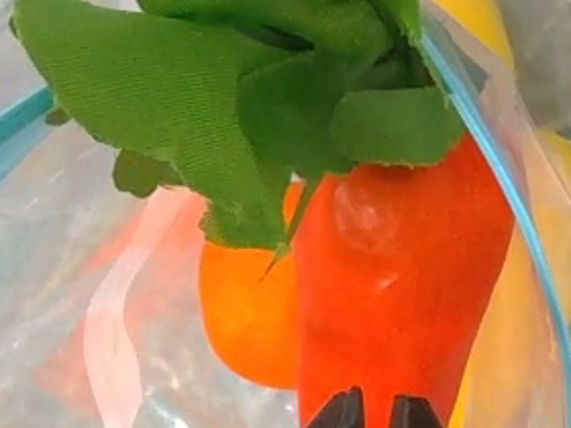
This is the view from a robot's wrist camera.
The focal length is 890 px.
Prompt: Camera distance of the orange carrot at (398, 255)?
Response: ~16 centimetres

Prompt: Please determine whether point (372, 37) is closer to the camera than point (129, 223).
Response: Yes

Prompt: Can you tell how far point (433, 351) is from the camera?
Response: ~17 centimetres

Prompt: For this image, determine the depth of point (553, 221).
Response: ~29 centimetres

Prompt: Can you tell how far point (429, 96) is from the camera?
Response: ~13 centimetres

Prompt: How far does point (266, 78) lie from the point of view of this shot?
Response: ~11 centimetres

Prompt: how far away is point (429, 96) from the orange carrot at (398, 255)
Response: ~4 centimetres

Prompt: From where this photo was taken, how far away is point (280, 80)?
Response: ~11 centimetres

